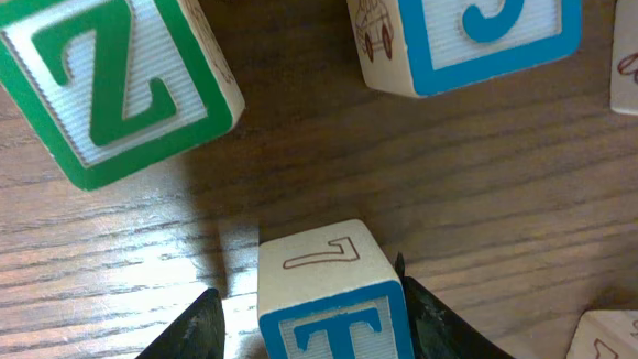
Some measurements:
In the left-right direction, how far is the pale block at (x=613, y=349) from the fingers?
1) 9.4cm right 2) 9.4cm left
1)
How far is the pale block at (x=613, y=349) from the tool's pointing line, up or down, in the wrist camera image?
1.9cm down
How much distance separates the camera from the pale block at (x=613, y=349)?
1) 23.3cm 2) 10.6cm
2)
